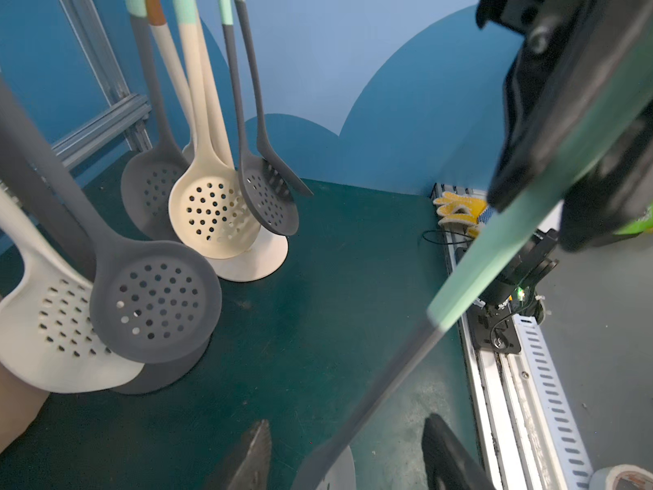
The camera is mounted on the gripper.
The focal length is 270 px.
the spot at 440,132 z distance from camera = 59.7 centimeters.
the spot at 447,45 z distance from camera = 50.1 centimeters.
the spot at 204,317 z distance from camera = 26.7 centimeters.
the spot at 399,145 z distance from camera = 62.9 centimeters.
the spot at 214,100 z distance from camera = 30.8 centimeters.
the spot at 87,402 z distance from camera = 31.4 centimeters.
